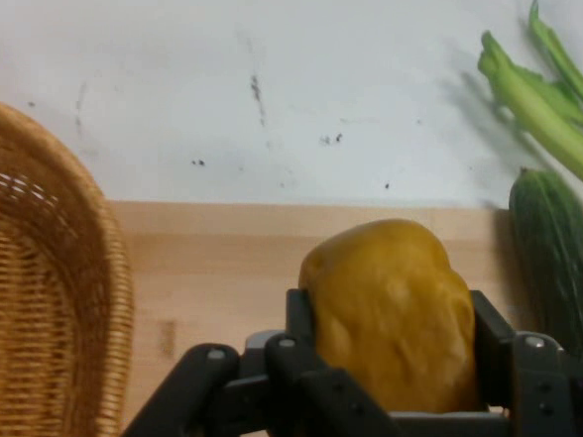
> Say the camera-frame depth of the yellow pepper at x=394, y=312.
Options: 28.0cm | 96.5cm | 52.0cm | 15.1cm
15.1cm
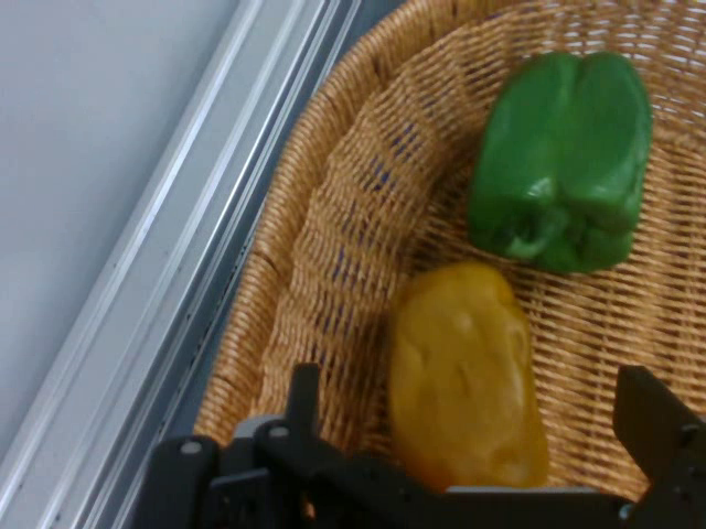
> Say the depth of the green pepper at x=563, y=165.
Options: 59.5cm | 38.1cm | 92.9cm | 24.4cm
24.4cm
